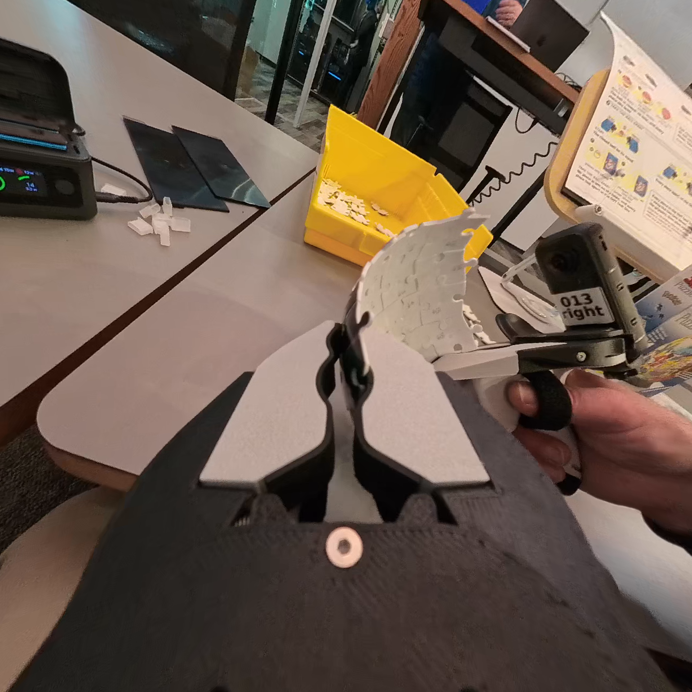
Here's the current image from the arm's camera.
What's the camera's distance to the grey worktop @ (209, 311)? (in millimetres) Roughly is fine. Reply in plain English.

It's roughly 216 mm from the lens.

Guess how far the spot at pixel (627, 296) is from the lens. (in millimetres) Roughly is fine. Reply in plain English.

It's about 219 mm away.

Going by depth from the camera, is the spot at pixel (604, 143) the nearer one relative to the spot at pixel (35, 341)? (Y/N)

N

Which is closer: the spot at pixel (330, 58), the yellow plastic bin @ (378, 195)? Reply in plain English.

The yellow plastic bin @ (378, 195), by the look of it.

